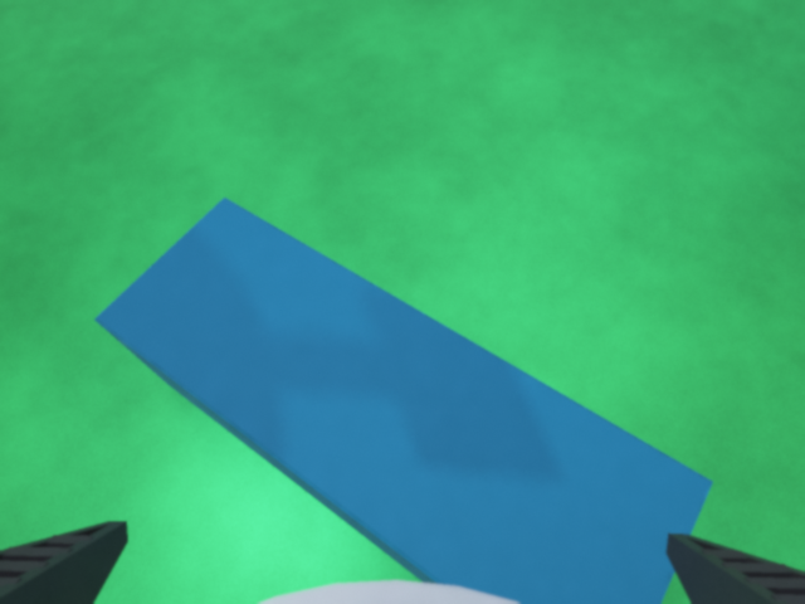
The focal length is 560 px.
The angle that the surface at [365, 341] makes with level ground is 0°.
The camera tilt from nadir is 30°.
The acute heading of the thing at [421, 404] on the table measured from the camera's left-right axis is 35°.
